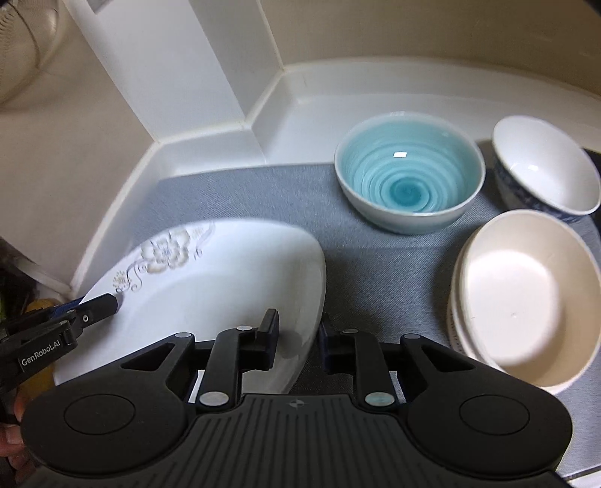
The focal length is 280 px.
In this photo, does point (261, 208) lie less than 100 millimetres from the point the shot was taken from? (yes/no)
No
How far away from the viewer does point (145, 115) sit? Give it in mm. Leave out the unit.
288
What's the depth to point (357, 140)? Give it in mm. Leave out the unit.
229
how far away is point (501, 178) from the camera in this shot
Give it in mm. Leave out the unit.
176
